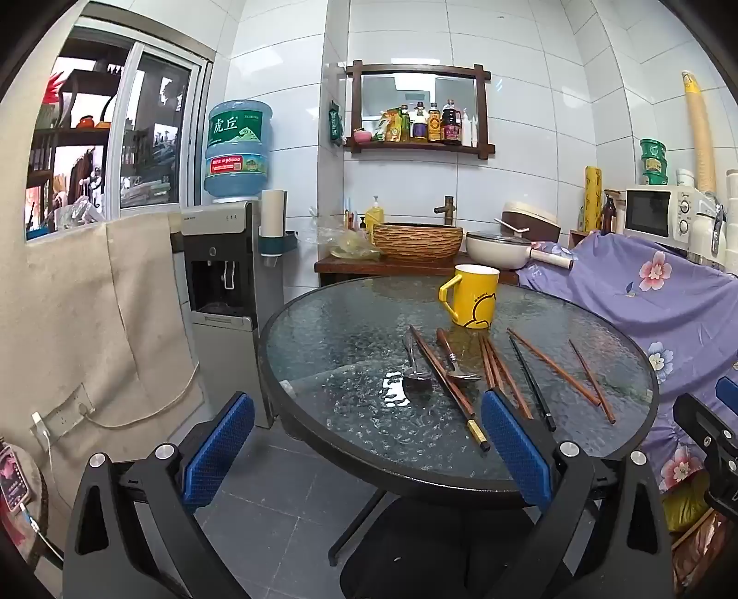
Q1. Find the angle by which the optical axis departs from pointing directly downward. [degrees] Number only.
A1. 72

